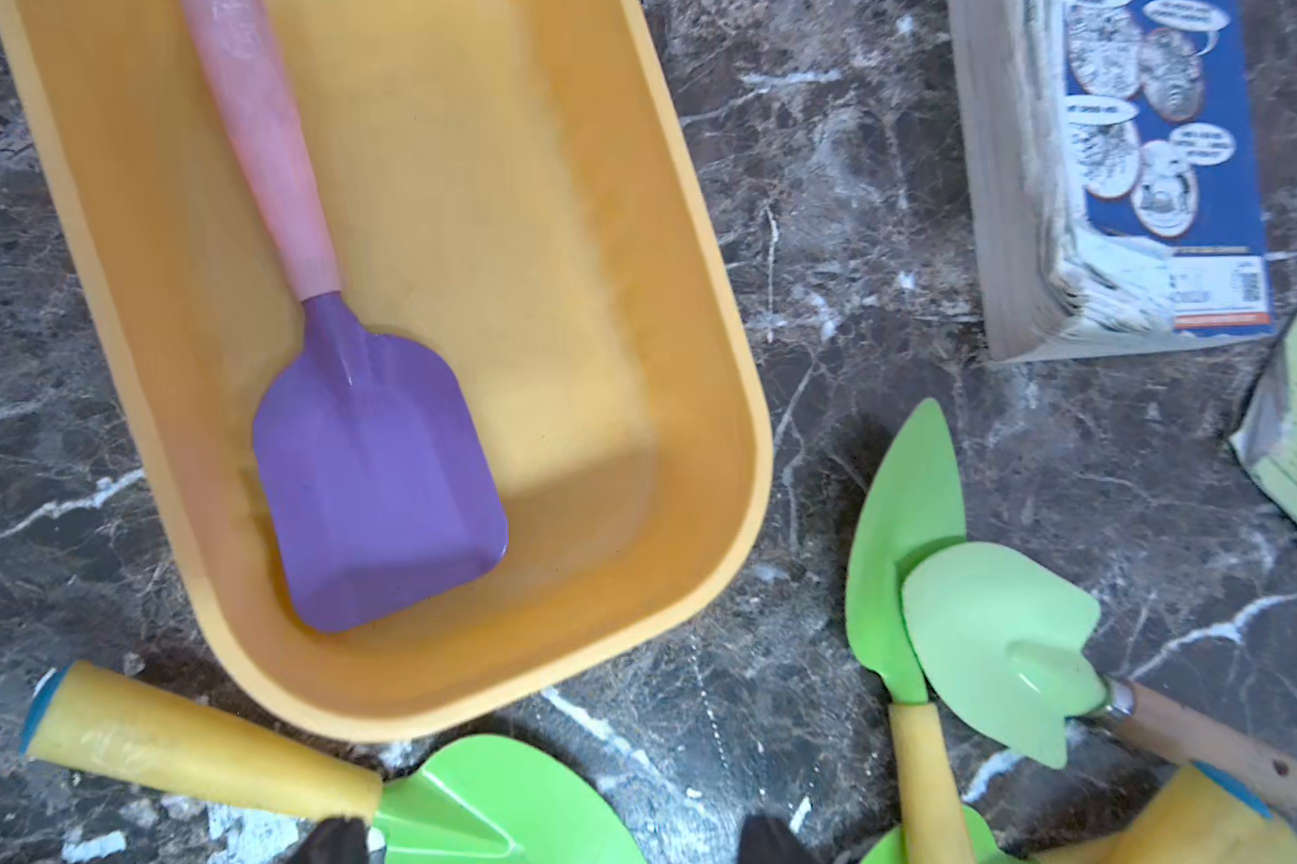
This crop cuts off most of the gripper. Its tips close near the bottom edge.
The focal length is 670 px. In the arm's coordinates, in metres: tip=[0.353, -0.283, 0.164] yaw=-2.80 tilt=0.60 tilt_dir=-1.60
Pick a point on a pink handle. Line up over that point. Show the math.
Pink handle: pixel (264, 128)
Going straight down, the gripper lands at: (474, 702)
Offset right in the picture: about -0.063 m
Offset up in the picture: about 0.160 m
Picture right, in the arm's axes = (cos(yaw), sin(yaw)) = (cos(-2.80), sin(-2.80)) = (-0.942, -0.335)
Picture up, in the arm's axes = (-sin(yaw), cos(yaw)) = (0.335, -0.942)
Move = offset right * picture right + offset up * picture up = -0.063 * (-0.942, -0.335) + 0.160 * (0.335, -0.942) = (0.113, -0.130) m
Goal = tip + move = (0.353, -0.283) + (0.113, -0.130) = (0.466, -0.413) m
Distance to move = sqrt(0.113^2 + (-0.130)^2) = 0.172 m
Lined up before the move (within 0.02 m)? 0.172 >= 0.02, so no
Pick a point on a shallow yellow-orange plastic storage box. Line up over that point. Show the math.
Shallow yellow-orange plastic storage box: pixel (496, 184)
Going straight down, the gripper lands at: (474, 702)
Offset right in the picture: about 0.013 m
Offset up in the picture: about 0.161 m
Picture right, in the arm's axes = (cos(yaw), sin(yaw)) = (cos(-2.80), sin(-2.80)) = (-0.942, -0.335)
Picture up, in the arm's axes = (-sin(yaw), cos(yaw)) = (0.335, -0.942)
Move = offset right * picture right + offset up * picture up = 0.013 * (-0.942, -0.335) + 0.161 * (0.335, -0.942) = (0.042, -0.156) m
Goal = tip + move = (0.353, -0.283) + (0.042, -0.156) = (0.395, -0.439) m
Distance to move = sqrt(0.042^2 + (-0.156)^2) = 0.162 m
Lined up before the move (within 0.02 m)? 0.162 >= 0.02, so no
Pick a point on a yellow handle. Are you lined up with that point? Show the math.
Yellow handle: pixel (204, 748)
Going straight down, the gripper lands at: (474, 702)
Offset right in the picture: about -0.074 m
Offset up in the picture: about -0.017 m
Picture right, in the arm's axes = (cos(yaw), sin(yaw)) = (cos(-2.80), sin(-2.80)) = (-0.942, -0.335)
Picture up, in the arm's axes = (-sin(yaw), cos(yaw)) = (0.335, -0.942)
Move = offset right * picture right + offset up * picture up = -0.074 * (-0.942, -0.335) + (-0.017) * (0.335, -0.942) = (0.064, 0.041) m
Goal = tip + move = (0.353, -0.283) + (0.064, 0.041) = (0.417, -0.242) m
Distance to move = sqrt(0.064^2 + 0.041^2) = 0.076 m
Lined up (within 0.02 m)? 0.076 >= 0.02, so no
